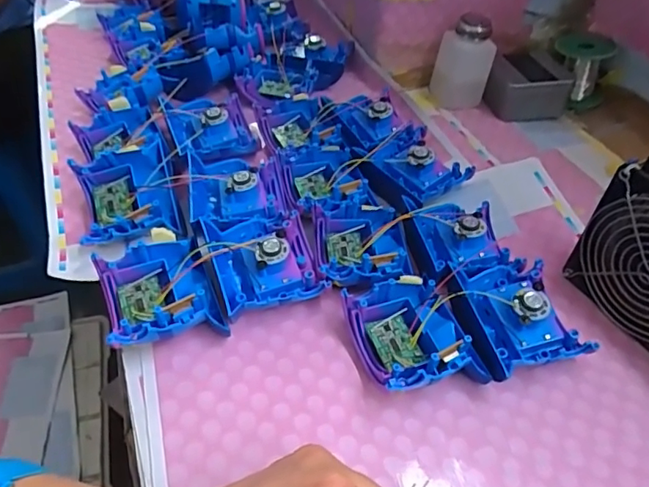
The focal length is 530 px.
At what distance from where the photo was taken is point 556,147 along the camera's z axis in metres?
0.623

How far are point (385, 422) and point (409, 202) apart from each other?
0.674 feet

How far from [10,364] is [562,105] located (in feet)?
2.969

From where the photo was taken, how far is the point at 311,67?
607 millimetres

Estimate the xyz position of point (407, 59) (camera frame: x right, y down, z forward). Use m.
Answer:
(0.102, -0.227, 0.652)

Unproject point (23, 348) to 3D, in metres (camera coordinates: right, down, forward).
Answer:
(-0.500, 0.173, 0.875)

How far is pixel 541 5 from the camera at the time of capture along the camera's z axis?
68.4cm

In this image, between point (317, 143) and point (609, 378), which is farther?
point (317, 143)

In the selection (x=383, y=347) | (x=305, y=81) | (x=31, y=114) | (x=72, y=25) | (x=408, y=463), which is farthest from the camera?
(x=31, y=114)

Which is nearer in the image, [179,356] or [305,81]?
[179,356]

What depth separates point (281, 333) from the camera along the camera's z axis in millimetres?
401

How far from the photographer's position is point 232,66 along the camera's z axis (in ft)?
1.962

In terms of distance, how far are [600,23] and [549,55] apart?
0.068 metres

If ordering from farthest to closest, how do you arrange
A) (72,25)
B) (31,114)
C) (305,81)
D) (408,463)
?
(31,114), (72,25), (305,81), (408,463)

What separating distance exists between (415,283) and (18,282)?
41.88 inches

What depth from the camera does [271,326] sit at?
1.327 feet

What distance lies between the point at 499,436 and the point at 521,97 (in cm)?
41.5

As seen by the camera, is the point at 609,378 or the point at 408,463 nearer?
the point at 408,463

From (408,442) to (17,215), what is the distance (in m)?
1.049

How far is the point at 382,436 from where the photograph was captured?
1.143ft

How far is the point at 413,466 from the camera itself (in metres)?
0.337

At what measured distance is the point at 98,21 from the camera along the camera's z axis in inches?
28.19

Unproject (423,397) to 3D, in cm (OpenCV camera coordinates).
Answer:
(6.9, 10.8, 37.0)
